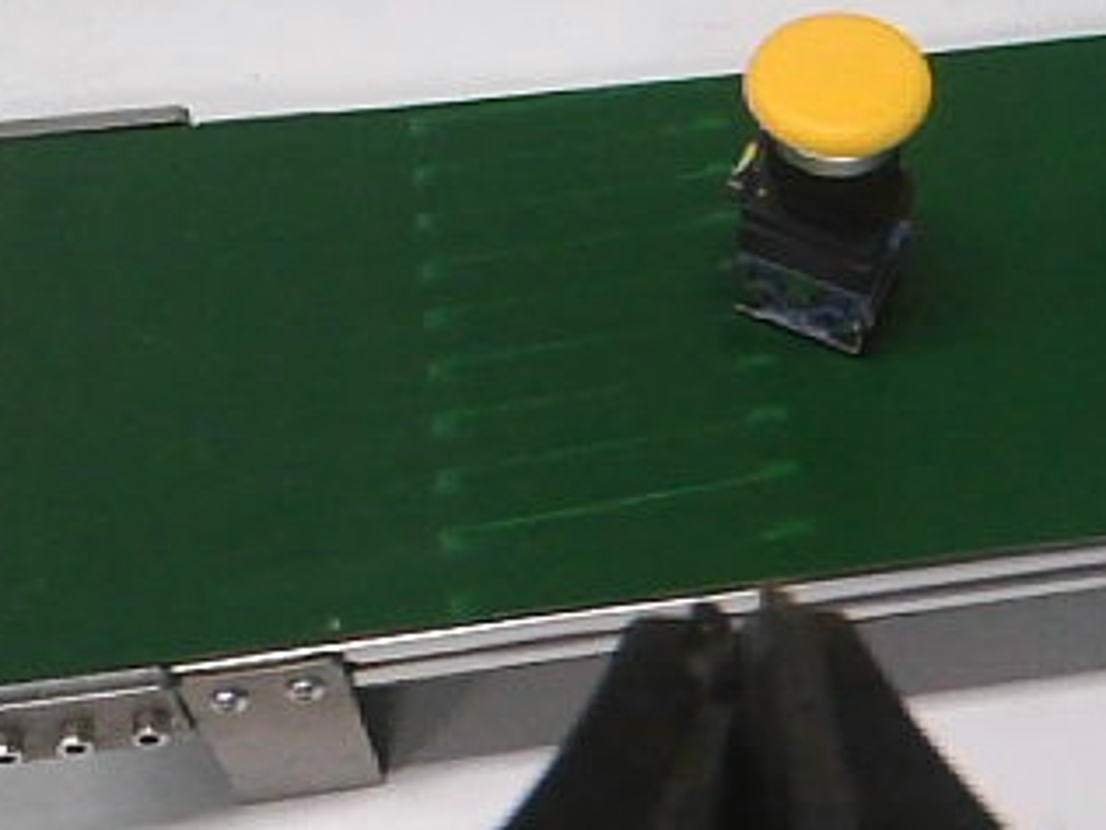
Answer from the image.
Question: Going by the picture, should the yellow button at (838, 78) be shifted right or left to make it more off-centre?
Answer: right

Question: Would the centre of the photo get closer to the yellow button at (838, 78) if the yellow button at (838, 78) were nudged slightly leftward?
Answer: yes

